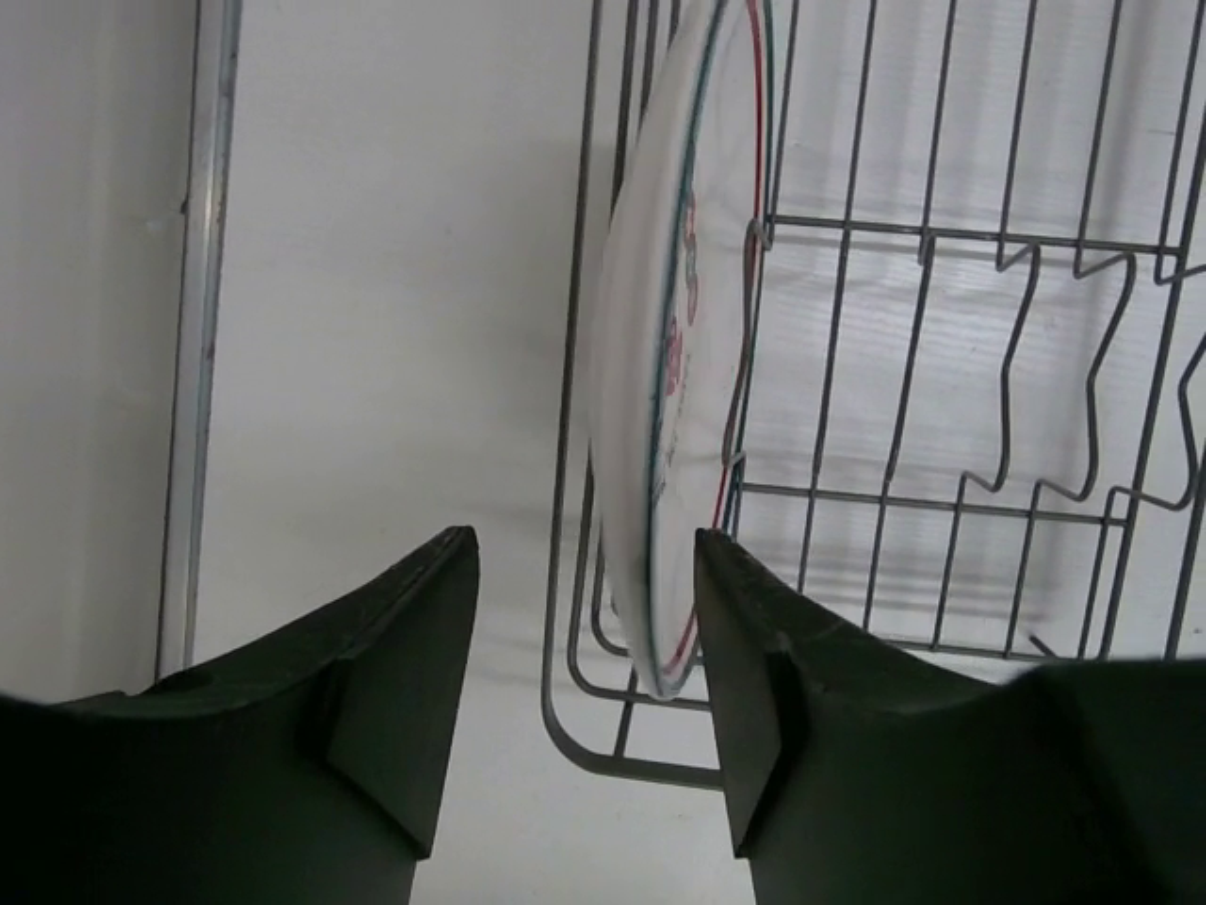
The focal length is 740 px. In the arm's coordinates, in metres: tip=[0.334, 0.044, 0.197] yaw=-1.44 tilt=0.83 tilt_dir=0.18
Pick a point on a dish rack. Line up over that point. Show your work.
Dish rack: at (973, 442)
Where the gripper would land: (620, 472)
Error right in the picture ≈ 0.154 m
Error up in the picture ≈ 0.013 m
Picture right, in the arm's axes = (cos(yaw), sin(yaw)) = (cos(-1.44), sin(-1.44)) = (0.130, -0.991)
Picture up, in the arm's axes = (-sin(yaw), cos(yaw)) = (0.991, 0.130)
Move = error right · picture right + error up · picture up = 0.154 · (0.130, -0.991) + 0.013 · (0.991, 0.130) = (0.033, -0.151) m
New position = tip + move = (0.334, 0.044) + (0.033, -0.151) = (0.367, -0.107) m
Distance to move = √(0.033² + (-0.151)²) = 0.155 m
Lined up to begin with (within 0.02 m)? 0.155 ≥ 0.02, so no
